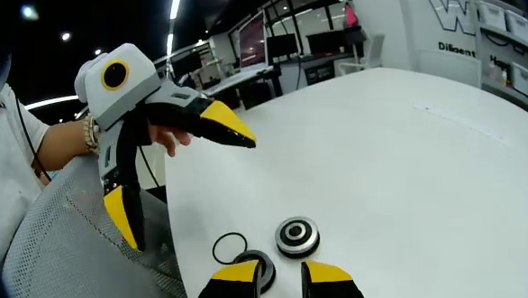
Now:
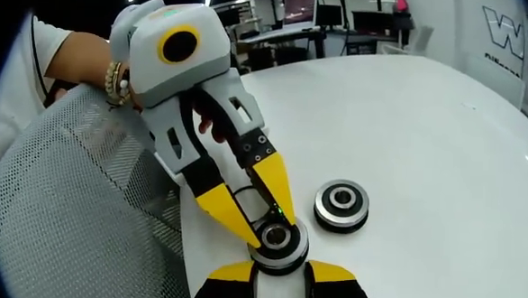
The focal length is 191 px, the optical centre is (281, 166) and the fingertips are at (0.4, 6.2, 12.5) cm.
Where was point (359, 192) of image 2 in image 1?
[309, 224]
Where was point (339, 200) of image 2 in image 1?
[293, 233]
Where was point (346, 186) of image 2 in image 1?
[298, 221]
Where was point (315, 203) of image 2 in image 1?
[276, 239]
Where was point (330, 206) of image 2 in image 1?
[287, 240]
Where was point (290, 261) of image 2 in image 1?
[262, 283]
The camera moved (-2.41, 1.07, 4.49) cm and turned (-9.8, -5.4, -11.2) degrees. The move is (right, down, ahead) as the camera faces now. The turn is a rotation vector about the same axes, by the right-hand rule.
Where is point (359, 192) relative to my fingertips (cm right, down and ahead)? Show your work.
In image 1: (309, 224)
Lens distortion: too large to triangulate
Depth ~ 13.7 cm
Right of the camera ~ 6.0 cm
Down from the camera ~ 2.0 cm
Offset = (right, down, depth) - fingertips = (6.0, 2.0, 13.7) - (0.4, 6.2, 12.5) = (5.6, -4.2, 1.2) cm
Would closing now pinch that exact spot? no
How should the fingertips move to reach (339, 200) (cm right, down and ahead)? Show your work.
In image 1: (293, 233)
Lens distortion: small
With the camera's turn undone = (293, 233) rotated by (9.8, 5.4, 11.2) degrees = (301, 201)
Disparity in x = 301 - 339 = -38 px
Pixels from centre = 301 - 281 = 20 px
Depth = (focal length * move right - pixels from centre * move ahead) / disparity = (191 * (-2.41) - 20 * 4.49) / (-38) = (-460.31 - 89.8) / (-38) = -550.11 / (-38) = 14.5 cm
Right of the camera ~ 4.6 cm
Down from the camera ~ 2.6 cm
Offset = (right, down, depth) - fingertips = (4.6, 2.6, 14.5) - (0.4, 6.2, 12.5) = (4.2, -3.6, 2.0) cm
Would closing now pinch that exact spot? no
